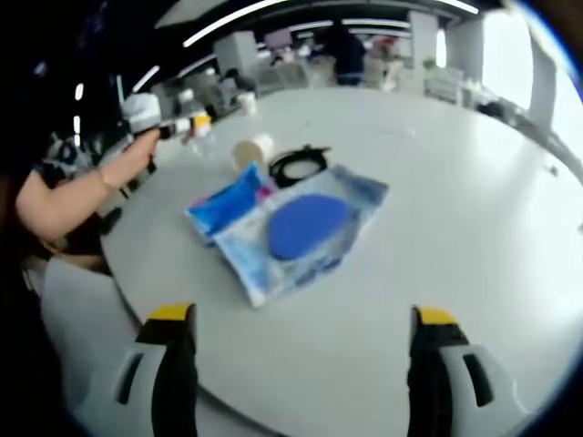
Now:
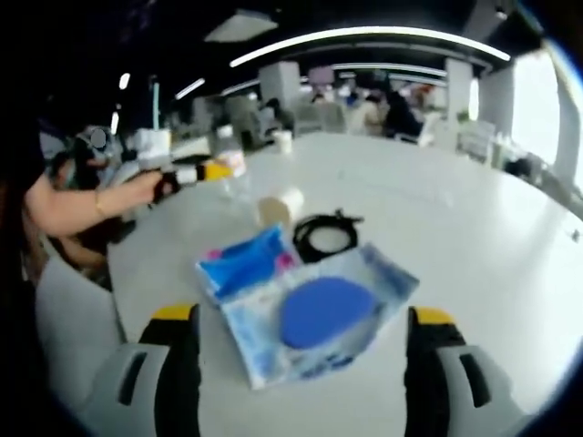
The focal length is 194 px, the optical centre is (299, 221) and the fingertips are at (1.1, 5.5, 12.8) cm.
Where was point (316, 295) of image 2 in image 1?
[296, 212]
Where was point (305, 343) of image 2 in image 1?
[294, 254]
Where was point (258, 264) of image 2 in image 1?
[240, 199]
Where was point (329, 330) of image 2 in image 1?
[313, 239]
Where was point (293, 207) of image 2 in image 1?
[264, 149]
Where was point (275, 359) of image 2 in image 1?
[269, 271]
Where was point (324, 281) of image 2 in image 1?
[302, 200]
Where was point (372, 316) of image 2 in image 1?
[350, 221]
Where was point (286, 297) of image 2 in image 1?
[270, 218]
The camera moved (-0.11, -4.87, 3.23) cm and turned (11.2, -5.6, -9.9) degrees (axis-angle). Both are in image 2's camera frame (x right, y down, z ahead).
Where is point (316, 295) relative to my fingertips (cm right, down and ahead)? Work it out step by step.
Match in image 1: (296, 212)
Lens distortion: too large to triangulate
Depth ≈ 20.9 cm
Right of the camera ≈ 1.9 cm
Down from the camera ≈ 8.4 cm
Offset = (right, down, depth) - fingertips = (1.9, 8.4, 20.9) - (1.1, 5.5, 12.8) = (0.8, 2.9, 8.1) cm
Between the fingers? no
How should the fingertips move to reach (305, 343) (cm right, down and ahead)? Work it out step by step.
Match in image 1: (294, 254)
Lens distortion: too large to triangulate
Depth ≈ 16.5 cm
Right of the camera ≈ 0.6 cm
Down from the camera ≈ 12.1 cm
Offset = (right, down, depth) - fingertips = (0.6, 12.1, 16.5) - (1.1, 5.5, 12.8) = (-0.5, 6.6, 3.7) cm
Between the fingers? no
